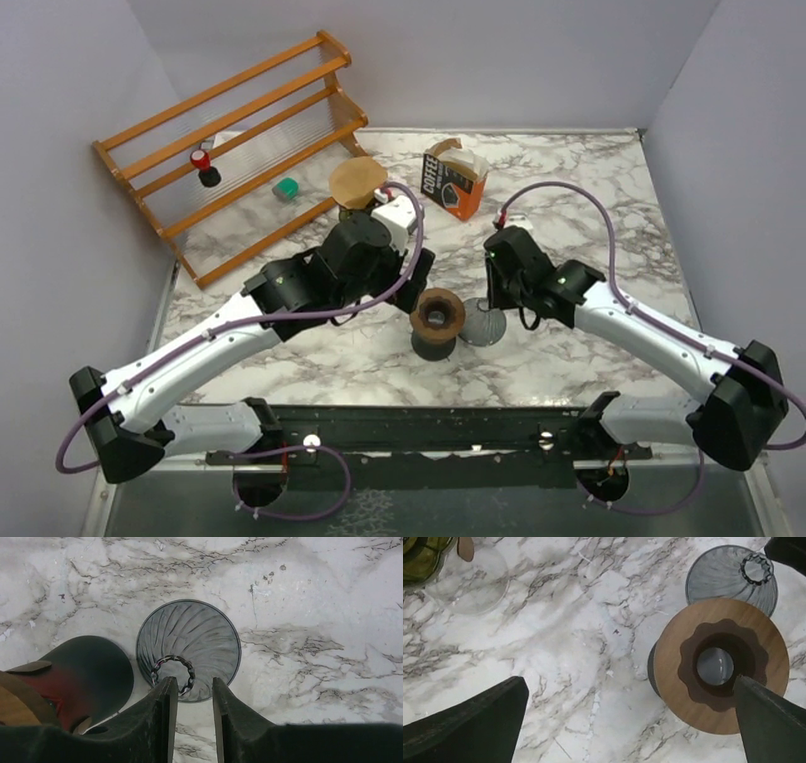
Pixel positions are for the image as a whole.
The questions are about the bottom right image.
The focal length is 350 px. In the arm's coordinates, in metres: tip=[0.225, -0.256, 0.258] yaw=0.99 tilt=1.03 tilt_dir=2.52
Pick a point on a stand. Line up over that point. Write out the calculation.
Stand: pixel (720, 666)
Going straight down, the gripper lands at: (627, 690)
Gap right in the image ~ 0.074 m
Gap up in the image ~ 0.019 m
Image right, in the arm's axes = (cos(yaw), sin(yaw)) = (cos(0.99), sin(0.99)) = (0.549, 0.836)
Image up, in the arm's axes = (-sin(yaw), cos(yaw)) = (-0.836, 0.549)
Move = gap right * image right + gap up * image up = 0.074 * (0.549, 0.836) + 0.019 * (-0.836, 0.549) = (0.025, 0.072) m
Target = tip + move = (0.225, -0.256) + (0.025, 0.072) = (0.250, -0.184) m
Distance to move = sqrt(0.025**2 + 0.072**2) = 0.076 m
Lined up before the move (within 0.02 m)? 0.076 >= 0.02, so no
